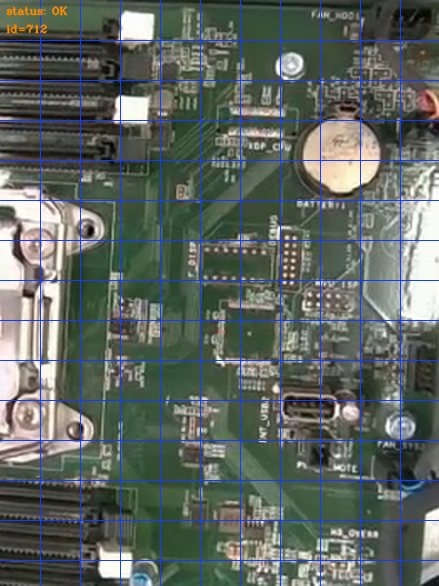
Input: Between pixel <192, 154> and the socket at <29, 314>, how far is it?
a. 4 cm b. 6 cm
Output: b
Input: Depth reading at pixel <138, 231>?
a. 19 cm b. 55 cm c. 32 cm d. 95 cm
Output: a
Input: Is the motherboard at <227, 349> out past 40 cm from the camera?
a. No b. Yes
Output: a
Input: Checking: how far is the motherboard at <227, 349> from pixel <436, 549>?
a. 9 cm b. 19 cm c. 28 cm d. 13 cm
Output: a
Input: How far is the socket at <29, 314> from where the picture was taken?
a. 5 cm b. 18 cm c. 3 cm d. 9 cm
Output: b
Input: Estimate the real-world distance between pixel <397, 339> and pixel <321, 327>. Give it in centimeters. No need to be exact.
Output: 2 cm
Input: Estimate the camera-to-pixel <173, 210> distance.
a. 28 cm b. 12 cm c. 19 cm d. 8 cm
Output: c
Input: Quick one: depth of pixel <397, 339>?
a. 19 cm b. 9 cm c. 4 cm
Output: a
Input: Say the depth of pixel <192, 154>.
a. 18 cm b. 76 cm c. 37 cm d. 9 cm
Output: a
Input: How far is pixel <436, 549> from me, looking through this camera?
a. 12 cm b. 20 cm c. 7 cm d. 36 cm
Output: b
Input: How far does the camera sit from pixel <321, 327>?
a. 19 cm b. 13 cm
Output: a
